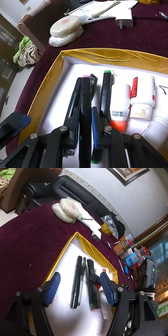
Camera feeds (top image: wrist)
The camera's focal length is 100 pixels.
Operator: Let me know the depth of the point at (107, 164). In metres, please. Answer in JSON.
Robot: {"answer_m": 0.097}
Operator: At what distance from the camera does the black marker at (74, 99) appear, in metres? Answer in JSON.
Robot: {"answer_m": 0.146}
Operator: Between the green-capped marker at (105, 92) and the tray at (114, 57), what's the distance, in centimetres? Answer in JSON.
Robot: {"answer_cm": 5.9}
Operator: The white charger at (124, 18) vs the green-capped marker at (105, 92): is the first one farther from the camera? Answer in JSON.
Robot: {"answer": true}
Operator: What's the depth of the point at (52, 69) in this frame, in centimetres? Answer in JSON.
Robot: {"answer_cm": 18.3}
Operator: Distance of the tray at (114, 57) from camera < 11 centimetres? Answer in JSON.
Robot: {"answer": false}
